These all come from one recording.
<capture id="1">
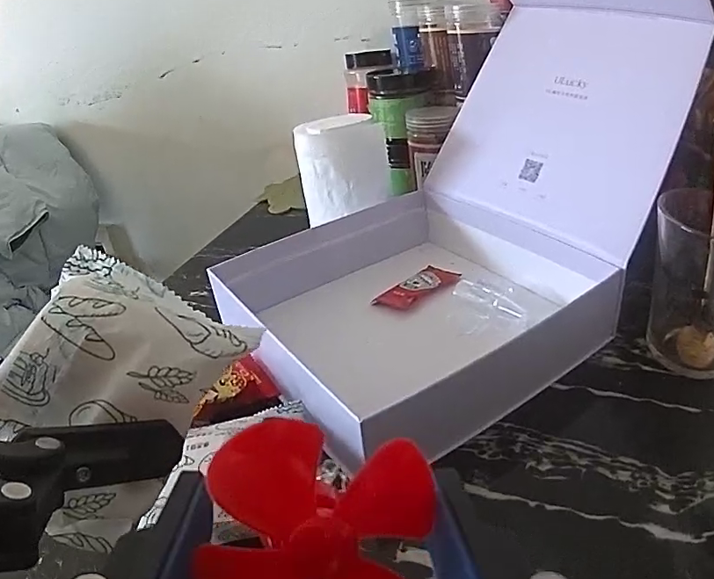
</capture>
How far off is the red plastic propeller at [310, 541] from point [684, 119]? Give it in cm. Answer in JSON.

{"result_cm": 38.6}

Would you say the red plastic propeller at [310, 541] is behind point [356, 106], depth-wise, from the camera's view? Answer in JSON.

{"result": false}

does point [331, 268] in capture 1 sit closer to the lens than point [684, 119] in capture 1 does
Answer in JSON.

{"result": false}

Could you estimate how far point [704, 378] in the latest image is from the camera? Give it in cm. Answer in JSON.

{"result_cm": 31.7}

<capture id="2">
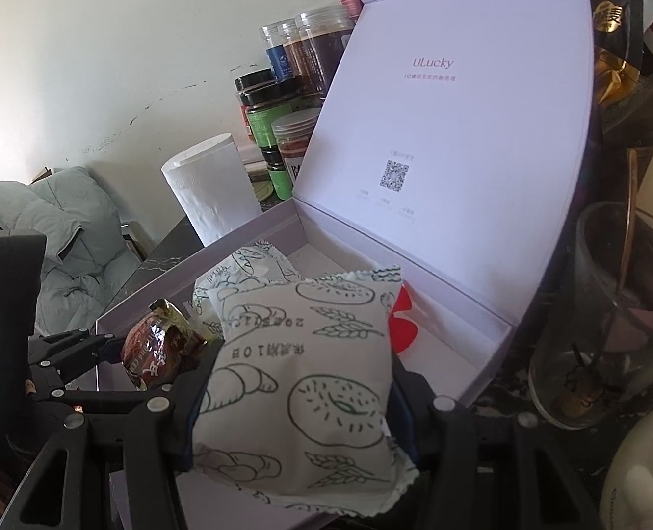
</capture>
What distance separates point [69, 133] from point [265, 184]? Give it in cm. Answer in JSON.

{"result_cm": 73.1}

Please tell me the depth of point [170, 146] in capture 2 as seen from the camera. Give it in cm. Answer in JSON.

{"result_cm": 55.2}

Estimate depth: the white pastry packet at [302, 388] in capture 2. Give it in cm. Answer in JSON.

{"result_cm": 7.6}

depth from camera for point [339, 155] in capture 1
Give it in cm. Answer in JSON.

{"result_cm": 47.8}

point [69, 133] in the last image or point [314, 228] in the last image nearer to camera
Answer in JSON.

{"result": "point [314, 228] in the last image"}

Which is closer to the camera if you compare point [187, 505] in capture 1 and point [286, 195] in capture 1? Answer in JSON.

{"result": "point [187, 505] in capture 1"}

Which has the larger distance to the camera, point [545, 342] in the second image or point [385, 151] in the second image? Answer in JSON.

{"result": "point [385, 151] in the second image"}

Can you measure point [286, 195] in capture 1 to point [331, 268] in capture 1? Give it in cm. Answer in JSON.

{"result_cm": 26.4}

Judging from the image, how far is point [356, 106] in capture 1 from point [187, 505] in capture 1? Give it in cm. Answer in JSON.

{"result_cm": 63.0}

